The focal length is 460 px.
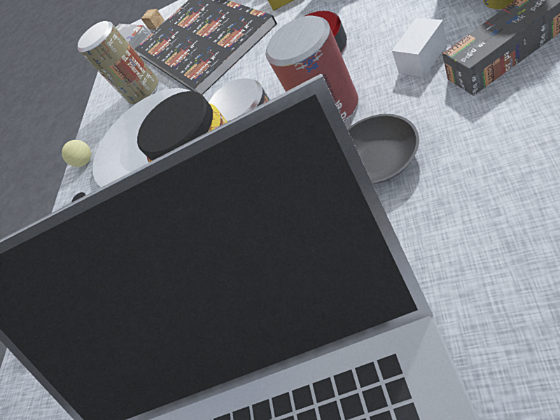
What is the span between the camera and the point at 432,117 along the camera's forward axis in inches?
19.40

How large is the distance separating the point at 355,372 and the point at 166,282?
167 mm

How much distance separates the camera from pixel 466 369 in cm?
34.9

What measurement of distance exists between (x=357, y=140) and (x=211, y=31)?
395mm

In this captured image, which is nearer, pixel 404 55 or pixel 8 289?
pixel 8 289

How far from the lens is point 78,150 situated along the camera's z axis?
2.347 feet

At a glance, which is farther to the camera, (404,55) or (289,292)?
(404,55)

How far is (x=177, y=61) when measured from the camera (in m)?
0.76

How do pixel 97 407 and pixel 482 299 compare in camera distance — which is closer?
pixel 482 299

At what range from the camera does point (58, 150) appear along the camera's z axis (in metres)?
2.33

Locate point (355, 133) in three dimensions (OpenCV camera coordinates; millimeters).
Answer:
(84, -84, 507)

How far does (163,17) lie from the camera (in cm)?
92.0

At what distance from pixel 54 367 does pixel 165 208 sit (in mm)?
192

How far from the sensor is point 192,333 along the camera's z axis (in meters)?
0.39

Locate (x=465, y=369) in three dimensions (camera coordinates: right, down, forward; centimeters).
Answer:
(14.0, 12.1, 34.9)

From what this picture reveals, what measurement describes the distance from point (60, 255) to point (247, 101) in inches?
12.44

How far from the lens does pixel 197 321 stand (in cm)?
38.0
